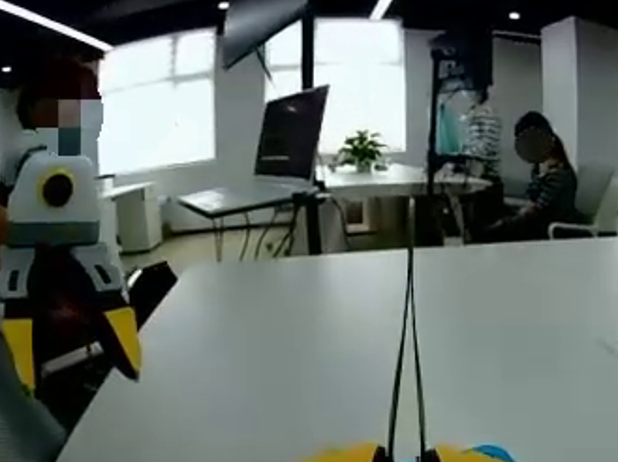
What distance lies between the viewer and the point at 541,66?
4.067 meters

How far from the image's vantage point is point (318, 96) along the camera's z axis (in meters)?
0.892

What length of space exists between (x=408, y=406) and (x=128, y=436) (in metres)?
0.254

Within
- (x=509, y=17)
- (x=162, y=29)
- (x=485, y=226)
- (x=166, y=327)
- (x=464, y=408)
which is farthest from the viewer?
(x=162, y=29)

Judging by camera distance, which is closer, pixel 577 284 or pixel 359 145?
pixel 577 284

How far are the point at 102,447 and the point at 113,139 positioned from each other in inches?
196.46

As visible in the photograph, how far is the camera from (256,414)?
0.322 meters

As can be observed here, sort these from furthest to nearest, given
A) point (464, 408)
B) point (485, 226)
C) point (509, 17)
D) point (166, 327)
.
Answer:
point (509, 17), point (485, 226), point (166, 327), point (464, 408)

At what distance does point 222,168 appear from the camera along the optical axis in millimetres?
4579

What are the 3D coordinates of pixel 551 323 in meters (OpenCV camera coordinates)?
(0.298, 0.114, 0.417)

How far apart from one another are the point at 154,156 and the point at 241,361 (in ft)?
15.266

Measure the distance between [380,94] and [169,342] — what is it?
169.29 inches

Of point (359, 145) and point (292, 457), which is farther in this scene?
point (359, 145)

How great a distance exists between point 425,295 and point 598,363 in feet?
0.909

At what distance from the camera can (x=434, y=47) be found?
1.886 meters

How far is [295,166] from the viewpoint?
3.103ft

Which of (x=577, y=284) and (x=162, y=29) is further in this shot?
(x=162, y=29)

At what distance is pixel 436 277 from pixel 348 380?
1.082 feet

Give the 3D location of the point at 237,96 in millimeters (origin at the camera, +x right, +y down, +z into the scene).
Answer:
(-890, -1556, 4437)

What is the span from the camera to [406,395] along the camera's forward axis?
0.327 m

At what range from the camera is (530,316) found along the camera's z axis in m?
0.445

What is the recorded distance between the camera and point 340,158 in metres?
3.369

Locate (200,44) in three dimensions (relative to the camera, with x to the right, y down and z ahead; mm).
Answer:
(-1423, -2231, 4321)
